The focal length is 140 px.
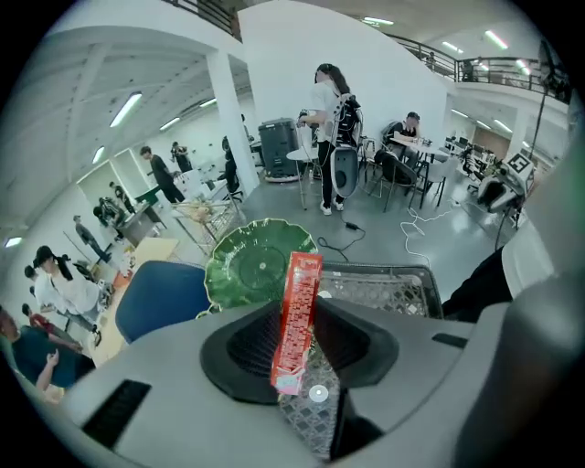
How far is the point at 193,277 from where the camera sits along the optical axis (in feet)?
1.511

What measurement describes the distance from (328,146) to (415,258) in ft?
4.386

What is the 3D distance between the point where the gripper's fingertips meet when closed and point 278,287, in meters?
0.070

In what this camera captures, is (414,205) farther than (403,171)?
Yes

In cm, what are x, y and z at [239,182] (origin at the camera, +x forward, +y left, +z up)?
(268.5, 116.4, 104.4)

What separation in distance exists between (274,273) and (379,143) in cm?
321.5

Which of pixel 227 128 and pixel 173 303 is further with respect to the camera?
pixel 227 128

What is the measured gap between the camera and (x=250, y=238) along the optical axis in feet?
0.736

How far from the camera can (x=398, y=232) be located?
133.2 centimetres

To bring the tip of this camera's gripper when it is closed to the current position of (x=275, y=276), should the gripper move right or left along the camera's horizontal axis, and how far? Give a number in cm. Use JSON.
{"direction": "left", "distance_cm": 3.4}

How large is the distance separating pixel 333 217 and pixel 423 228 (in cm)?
113.6

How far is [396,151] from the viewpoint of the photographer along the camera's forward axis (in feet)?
5.883

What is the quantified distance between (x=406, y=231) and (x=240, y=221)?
2.071m

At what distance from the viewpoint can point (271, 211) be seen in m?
1.882

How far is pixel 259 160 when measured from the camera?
3.476 m

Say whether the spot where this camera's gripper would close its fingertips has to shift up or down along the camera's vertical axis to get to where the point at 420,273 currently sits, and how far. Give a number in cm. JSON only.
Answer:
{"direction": "down", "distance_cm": 9.1}

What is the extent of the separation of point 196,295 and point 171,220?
342.0 cm

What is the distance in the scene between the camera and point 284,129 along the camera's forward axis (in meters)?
1.829

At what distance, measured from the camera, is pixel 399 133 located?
61.90 inches

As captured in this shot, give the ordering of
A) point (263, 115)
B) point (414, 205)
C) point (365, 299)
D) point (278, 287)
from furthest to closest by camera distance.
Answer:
point (263, 115), point (414, 205), point (365, 299), point (278, 287)

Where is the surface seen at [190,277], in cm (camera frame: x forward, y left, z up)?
(45.3, 40.8, -17.8)

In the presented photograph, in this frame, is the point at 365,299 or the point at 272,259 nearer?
the point at 272,259

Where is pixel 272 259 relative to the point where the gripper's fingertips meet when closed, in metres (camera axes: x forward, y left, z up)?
(0.089, 0.040, 0.014)

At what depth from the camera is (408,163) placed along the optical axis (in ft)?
6.163

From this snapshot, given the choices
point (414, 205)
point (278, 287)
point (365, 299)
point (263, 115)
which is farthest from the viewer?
point (263, 115)

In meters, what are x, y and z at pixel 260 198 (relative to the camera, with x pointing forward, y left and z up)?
(2.180, 0.549, 0.544)

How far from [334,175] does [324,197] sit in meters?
0.395
